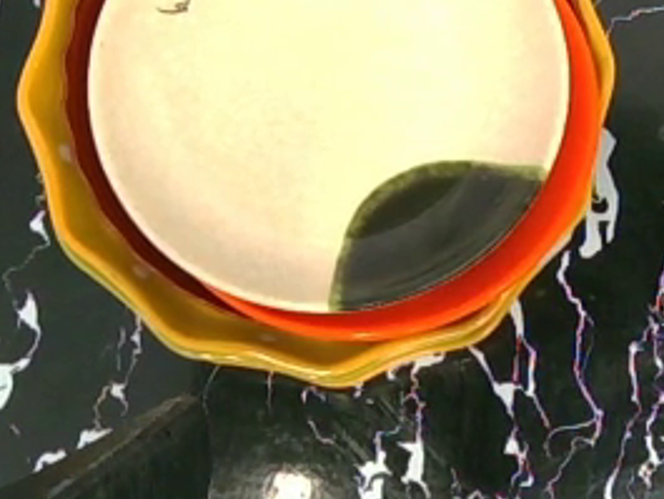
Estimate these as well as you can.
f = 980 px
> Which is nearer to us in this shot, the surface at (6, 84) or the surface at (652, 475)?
the surface at (652, 475)
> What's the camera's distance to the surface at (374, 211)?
31.7 cm
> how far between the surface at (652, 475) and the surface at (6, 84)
29.3 cm
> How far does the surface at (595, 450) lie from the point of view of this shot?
35.1 cm
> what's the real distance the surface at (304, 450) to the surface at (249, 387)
3.1 cm
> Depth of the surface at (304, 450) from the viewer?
36.7 cm
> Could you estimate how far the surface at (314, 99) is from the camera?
32.9 cm
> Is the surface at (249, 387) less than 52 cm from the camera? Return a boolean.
true
